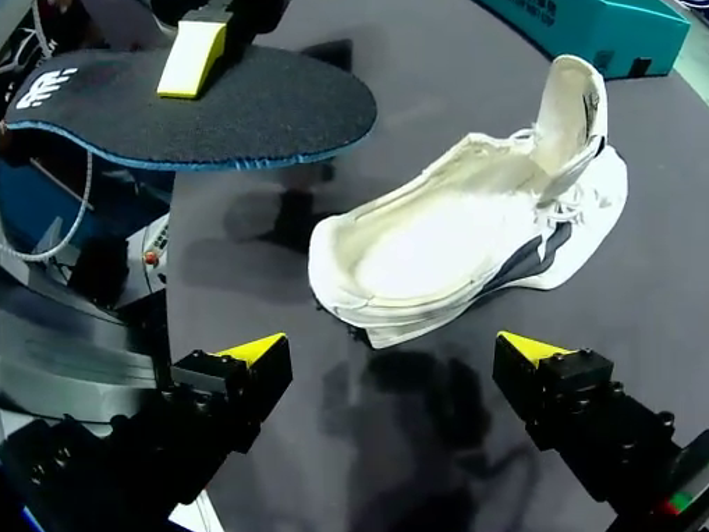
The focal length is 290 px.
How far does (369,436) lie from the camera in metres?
0.21

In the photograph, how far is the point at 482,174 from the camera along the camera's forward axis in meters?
0.17

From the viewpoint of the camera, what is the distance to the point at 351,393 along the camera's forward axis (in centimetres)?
22.9

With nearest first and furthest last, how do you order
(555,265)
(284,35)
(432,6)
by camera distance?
1. (555,265)
2. (432,6)
3. (284,35)

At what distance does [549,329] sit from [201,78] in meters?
0.29

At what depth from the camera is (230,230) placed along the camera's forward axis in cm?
31.4

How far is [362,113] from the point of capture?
0.408 ft

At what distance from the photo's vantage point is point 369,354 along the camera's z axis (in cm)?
23.6

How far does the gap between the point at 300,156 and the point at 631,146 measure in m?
0.39

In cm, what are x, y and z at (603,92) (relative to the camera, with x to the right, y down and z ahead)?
(10.6, -7.3, 7.6)

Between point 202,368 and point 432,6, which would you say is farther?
point 432,6

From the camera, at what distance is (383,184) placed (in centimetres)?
28.3

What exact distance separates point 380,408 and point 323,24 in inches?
25.13

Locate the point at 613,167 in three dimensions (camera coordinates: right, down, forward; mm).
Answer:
(219, -78, 169)

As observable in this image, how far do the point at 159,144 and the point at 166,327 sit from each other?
63.2 centimetres

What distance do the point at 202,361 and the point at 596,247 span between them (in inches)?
11.24

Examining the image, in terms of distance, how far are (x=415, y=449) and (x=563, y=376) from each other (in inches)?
7.21

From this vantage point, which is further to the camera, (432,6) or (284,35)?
(284,35)

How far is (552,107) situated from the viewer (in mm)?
126

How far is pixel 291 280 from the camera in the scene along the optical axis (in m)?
0.27

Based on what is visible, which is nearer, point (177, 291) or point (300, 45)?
point (177, 291)

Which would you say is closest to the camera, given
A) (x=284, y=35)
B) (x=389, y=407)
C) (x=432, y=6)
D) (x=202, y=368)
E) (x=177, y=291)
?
(x=202, y=368)

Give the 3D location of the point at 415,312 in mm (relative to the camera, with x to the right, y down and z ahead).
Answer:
(34, 26, 162)
